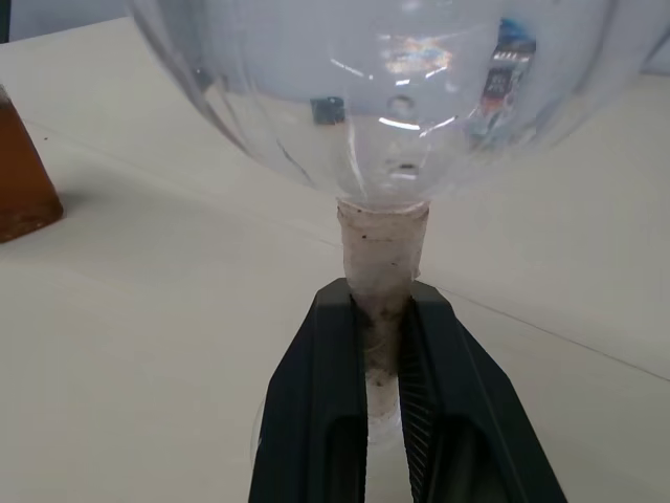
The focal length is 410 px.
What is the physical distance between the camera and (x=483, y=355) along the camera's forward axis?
0.069 metres

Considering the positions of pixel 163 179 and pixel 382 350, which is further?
pixel 163 179

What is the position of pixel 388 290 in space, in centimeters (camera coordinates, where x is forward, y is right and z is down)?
(7.7, 1.1, 0.7)

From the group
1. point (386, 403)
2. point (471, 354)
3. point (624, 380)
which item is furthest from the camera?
point (624, 380)

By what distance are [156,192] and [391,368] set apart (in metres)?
0.219

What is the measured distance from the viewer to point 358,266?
0.076 metres

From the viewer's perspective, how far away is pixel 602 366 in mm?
160

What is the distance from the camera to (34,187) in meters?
0.218

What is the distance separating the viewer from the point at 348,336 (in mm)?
71

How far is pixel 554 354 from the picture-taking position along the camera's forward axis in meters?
0.164

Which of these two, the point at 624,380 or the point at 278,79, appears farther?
the point at 624,380

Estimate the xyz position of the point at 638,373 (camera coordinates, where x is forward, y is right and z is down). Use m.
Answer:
(0.157, 0.118, 0.047)

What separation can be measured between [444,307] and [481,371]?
0.051 ft

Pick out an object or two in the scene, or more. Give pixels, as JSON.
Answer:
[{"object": "bowl", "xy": [388, 95]}]

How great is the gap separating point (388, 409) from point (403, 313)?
26mm

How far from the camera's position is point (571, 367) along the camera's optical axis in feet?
0.523

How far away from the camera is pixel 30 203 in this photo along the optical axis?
219mm
